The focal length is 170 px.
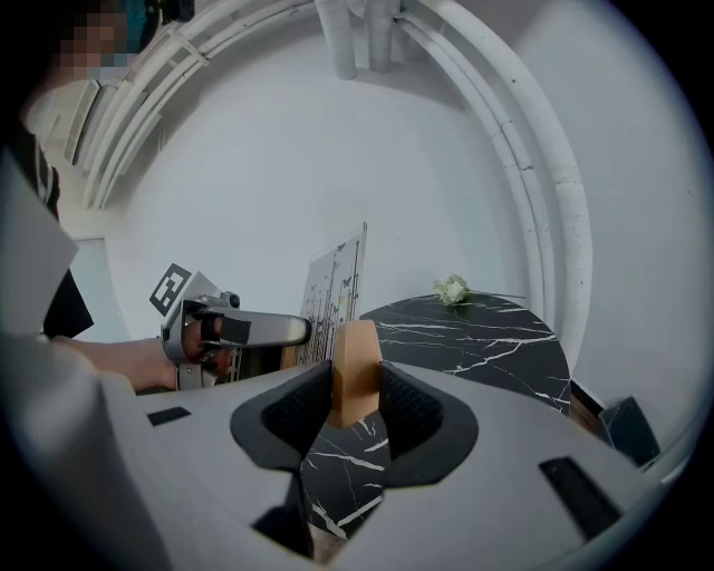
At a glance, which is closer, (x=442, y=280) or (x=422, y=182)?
(x=442, y=280)

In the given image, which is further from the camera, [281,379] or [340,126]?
[340,126]

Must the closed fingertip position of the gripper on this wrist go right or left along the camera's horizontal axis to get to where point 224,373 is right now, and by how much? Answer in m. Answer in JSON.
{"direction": "left", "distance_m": 0.134}

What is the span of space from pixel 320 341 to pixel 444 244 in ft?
2.511

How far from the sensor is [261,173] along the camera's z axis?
2.392 ft

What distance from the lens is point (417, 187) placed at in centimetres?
68.4

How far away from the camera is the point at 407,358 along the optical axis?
1.308 ft

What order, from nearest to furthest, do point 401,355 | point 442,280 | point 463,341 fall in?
point 463,341 < point 401,355 < point 442,280

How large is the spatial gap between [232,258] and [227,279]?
0.448ft

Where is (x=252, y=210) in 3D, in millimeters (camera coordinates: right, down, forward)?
(-551, -384, 771)

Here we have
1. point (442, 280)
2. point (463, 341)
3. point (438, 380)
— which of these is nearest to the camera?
point (438, 380)

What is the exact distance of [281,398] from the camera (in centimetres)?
6.3

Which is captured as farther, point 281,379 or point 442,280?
point 442,280

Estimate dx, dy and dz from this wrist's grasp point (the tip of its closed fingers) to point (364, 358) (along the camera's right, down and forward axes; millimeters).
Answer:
(12, -2, 2)

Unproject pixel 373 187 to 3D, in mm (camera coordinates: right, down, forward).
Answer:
(74, -431, 707)

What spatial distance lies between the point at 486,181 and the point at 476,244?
325mm

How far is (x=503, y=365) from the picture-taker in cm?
24.6

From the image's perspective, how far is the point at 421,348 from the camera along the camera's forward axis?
41.4 centimetres

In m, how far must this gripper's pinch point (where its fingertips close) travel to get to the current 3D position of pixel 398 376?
0.036

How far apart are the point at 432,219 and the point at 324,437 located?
0.845 metres

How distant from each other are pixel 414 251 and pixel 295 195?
631mm

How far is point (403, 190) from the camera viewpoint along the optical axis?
69.4 centimetres

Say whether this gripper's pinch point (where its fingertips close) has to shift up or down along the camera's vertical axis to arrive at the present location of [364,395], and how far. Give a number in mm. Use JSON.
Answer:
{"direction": "down", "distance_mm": 25}

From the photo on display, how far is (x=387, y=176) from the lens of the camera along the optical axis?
689 millimetres

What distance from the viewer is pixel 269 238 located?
79.2 cm

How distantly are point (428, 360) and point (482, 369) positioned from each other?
0.123 meters

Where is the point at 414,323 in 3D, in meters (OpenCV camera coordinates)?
(0.196, 0.141, 0.548)
